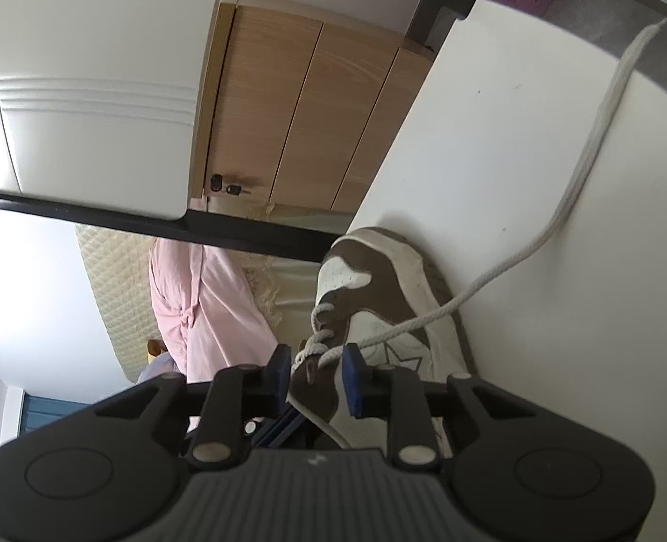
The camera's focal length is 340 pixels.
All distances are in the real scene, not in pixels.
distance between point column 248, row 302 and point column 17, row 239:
132.9 cm
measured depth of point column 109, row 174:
30.3 cm
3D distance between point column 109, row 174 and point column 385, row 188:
28.5 cm
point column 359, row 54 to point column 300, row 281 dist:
49.0 cm
